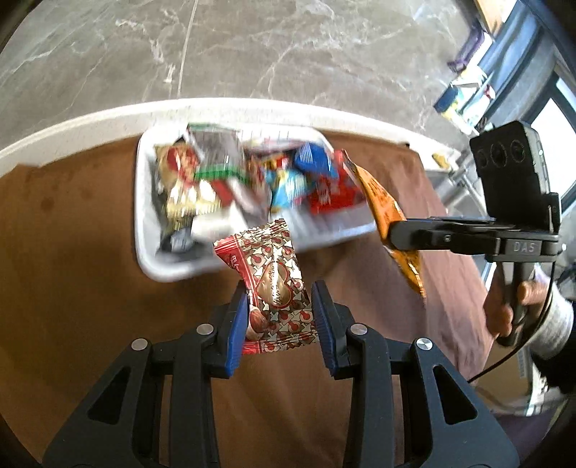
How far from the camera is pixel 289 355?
187mm

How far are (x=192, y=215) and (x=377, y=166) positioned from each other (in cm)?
38.1

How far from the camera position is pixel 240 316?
91 mm

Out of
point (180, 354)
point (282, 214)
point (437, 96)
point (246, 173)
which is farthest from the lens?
point (437, 96)

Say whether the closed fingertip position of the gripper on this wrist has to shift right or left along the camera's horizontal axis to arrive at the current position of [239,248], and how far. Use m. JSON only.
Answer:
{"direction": "left", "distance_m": 0.027}

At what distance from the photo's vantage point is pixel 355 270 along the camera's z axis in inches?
10.55

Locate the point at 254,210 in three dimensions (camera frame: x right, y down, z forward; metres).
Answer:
(-0.027, -0.019, 0.210)

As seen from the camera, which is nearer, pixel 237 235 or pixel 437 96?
pixel 237 235

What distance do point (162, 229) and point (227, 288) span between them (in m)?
0.09

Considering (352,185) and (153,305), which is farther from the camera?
(352,185)

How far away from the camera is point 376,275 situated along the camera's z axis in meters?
0.28

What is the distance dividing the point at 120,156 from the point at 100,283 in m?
0.17

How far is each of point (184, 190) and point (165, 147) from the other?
5.9 cm

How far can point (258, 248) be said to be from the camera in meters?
0.14

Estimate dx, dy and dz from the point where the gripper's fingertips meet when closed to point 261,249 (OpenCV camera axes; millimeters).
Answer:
(-13, -23, 4)

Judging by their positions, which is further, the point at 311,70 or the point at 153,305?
the point at 311,70

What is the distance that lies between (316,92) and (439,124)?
545mm

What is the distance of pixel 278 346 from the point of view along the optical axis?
113 millimetres

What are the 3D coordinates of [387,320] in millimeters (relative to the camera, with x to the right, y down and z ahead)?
(133, 115, 245)

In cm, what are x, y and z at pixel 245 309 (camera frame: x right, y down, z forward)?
(-1.8, 3.8, 10.3)

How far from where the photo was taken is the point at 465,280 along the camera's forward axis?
0.36 metres

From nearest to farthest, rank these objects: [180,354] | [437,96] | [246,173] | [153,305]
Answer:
[180,354], [153,305], [246,173], [437,96]

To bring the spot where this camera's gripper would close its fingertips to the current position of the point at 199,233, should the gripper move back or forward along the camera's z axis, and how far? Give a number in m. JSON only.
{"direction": "forward", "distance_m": 0.043}

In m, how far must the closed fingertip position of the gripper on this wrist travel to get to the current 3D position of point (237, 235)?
0.04

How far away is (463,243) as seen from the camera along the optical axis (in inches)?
4.76

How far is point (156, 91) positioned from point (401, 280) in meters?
0.42

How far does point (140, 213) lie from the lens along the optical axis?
172mm
